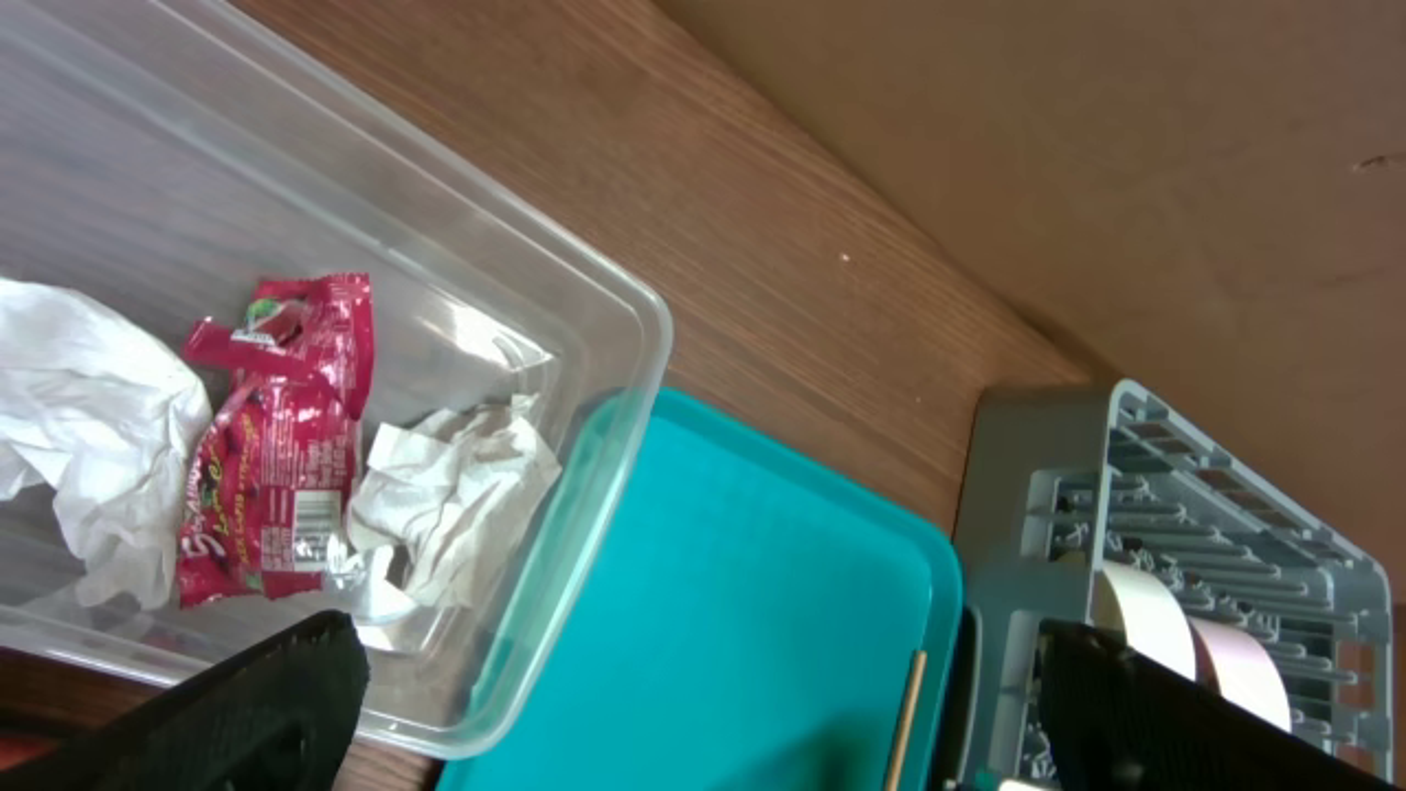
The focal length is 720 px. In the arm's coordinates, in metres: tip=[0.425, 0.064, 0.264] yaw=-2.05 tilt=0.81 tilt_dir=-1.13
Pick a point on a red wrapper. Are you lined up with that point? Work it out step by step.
Red wrapper: pixel (275, 464)
Going straight down, the gripper lands at: (390, 551)
Gap right in the image ≈ -0.045 m
Gap up in the image ≈ 0.034 m
Image right, in the arm's axes = (cos(yaw), sin(yaw)) = (cos(-2.05), sin(-2.05)) = (-0.461, -0.887)
Image up, in the arm's axes = (-sin(yaw), cos(yaw)) = (0.887, -0.461)
Move = gap right * image right + gap up * image up = -0.045 * (-0.461, -0.887) + 0.034 * (0.887, -0.461) = (0.051, 0.024) m
Target = tip + move = (0.425, 0.064) + (0.051, 0.024) = (0.476, 0.088) m
Distance to move = sqrt(0.051^2 + 0.024^2) = 0.056 m
Lined up (within 0.02 m)? 0.056 >= 0.02, so no
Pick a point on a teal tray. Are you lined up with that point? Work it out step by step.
Teal tray: pixel (774, 585)
Going straight down, the gripper lands at: (390, 551)
Gap right in the image ≈ 0.220 m
Gap up in the image ≈ -0.027 m
Image right, in the arm's axes = (cos(yaw), sin(yaw)) = (cos(-2.05), sin(-2.05)) = (-0.461, -0.887)
Image up, in the arm's axes = (-sin(yaw), cos(yaw)) = (0.887, -0.461)
Move = gap right * image right + gap up * image up = 0.220 * (-0.461, -0.887) + (-0.027) * (0.887, -0.461) = (-0.125, -0.183) m
Target = tip + move = (0.425, 0.064) + (-0.125, -0.183) = (0.300, -0.119) m
Distance to move = sqrt((-0.125)^2 + (-0.183)^2) = 0.222 m
Lined up (within 0.02 m)? 0.222 >= 0.02, so no
